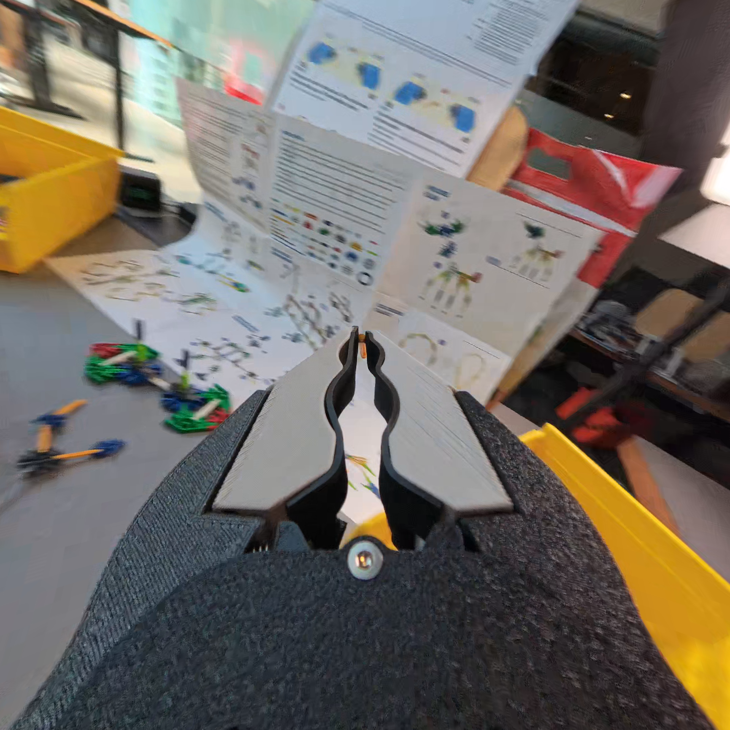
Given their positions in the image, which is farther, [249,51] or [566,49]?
[249,51]

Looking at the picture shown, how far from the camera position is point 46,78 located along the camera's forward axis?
2.750 metres

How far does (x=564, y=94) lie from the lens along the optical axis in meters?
3.294

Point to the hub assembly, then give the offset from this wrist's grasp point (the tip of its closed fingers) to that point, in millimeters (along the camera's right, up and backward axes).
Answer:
(45,459), offset (-235, -84, -72)

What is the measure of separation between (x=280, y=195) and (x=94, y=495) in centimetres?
36.9

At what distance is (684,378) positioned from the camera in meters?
1.455

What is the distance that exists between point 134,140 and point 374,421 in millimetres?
4542

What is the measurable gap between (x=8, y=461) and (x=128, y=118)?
557.2 centimetres

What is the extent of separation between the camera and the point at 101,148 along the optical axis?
0.498m

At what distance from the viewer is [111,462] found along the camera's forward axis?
9.65 inches

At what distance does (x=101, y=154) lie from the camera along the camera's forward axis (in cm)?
50.2

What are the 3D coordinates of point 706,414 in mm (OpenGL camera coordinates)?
(1616, -233, -1447)

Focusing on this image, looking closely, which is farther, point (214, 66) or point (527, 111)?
point (214, 66)

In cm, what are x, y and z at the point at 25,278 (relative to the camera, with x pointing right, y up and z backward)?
(-39.5, 10.1, -35.6)

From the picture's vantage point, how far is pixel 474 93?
0.357 meters

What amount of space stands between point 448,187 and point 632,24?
383.1 centimetres

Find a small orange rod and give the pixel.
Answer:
(362, 349)

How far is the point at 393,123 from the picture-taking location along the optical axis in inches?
14.85

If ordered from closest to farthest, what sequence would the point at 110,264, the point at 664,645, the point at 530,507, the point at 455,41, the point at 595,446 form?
the point at 530,507, the point at 664,645, the point at 455,41, the point at 110,264, the point at 595,446
